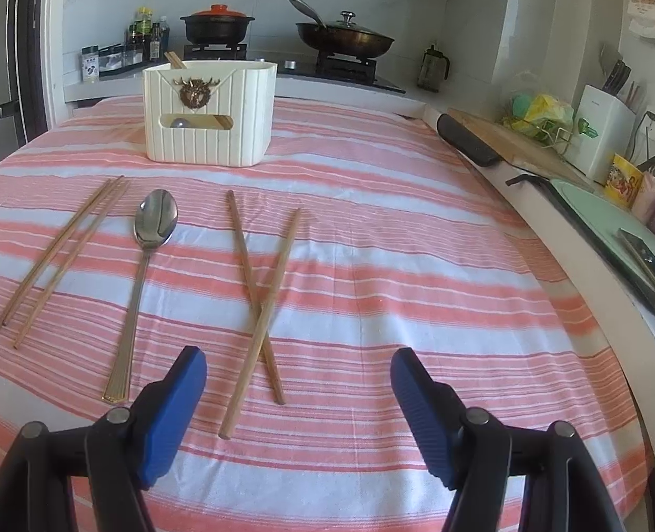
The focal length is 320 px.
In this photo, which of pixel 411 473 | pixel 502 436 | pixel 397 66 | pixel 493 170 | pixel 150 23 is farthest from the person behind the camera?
pixel 397 66

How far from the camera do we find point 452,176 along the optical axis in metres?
0.482

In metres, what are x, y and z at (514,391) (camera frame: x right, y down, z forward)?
(0.134, 0.088, 0.189)

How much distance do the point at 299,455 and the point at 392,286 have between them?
151 mm

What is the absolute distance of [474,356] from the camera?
211 millimetres

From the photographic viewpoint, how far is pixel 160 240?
0.799 feet

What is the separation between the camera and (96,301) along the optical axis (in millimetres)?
185

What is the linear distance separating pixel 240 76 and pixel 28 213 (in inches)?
11.43

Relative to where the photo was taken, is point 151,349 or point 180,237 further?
point 180,237

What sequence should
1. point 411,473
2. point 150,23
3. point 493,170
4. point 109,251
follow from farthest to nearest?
point 150,23 → point 493,170 → point 109,251 → point 411,473

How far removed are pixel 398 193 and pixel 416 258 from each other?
129mm

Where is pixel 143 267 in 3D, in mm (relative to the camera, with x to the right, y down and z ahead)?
(-140, 2, 219)

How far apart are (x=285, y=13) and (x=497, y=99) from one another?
2.838 feet

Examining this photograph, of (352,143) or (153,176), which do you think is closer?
(153,176)

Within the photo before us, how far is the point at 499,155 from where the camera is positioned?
44.5 centimetres

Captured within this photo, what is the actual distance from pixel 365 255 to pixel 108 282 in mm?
212

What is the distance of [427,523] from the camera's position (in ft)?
0.384

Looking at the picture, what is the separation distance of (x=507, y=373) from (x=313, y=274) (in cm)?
16.8

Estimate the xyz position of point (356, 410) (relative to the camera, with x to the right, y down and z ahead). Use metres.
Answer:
(0.017, 0.081, 0.168)

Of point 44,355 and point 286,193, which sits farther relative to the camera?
point 286,193

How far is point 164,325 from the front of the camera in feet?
0.612

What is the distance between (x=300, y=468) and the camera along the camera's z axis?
136mm

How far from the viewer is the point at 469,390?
0.188 meters
